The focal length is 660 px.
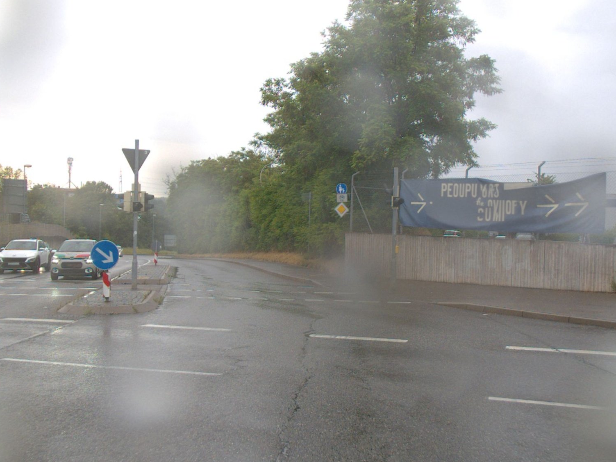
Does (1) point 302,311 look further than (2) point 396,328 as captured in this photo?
Yes

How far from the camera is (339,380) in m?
7.04

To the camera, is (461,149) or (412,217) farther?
(461,149)

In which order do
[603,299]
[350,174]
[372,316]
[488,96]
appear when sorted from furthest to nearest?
1. [350,174]
2. [488,96]
3. [603,299]
4. [372,316]

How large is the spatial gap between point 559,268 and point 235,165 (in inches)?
2307

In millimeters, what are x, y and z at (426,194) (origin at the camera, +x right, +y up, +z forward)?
(3831, 1133, 21583)

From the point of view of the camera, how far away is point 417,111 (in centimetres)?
2474

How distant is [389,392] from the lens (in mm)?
6631

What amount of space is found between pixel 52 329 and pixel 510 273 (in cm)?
1293

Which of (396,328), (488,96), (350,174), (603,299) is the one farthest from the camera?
(350,174)

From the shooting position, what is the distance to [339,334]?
10483mm

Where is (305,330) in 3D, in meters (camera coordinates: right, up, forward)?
(-0.04, -1.55, 10.90)

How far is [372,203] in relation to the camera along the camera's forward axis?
2904 centimetres

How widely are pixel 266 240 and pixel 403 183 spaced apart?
27086 mm

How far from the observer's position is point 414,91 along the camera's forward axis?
2495cm

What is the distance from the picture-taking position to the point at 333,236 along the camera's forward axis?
29877 mm

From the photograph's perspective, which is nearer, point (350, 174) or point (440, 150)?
point (440, 150)

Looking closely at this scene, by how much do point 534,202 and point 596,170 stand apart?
5.71 ft

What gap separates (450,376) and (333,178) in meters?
21.3

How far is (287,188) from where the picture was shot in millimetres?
48082

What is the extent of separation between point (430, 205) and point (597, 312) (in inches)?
356

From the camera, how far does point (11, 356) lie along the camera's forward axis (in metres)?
8.49

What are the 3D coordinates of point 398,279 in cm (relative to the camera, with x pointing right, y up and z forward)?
(299, -152, 2202)
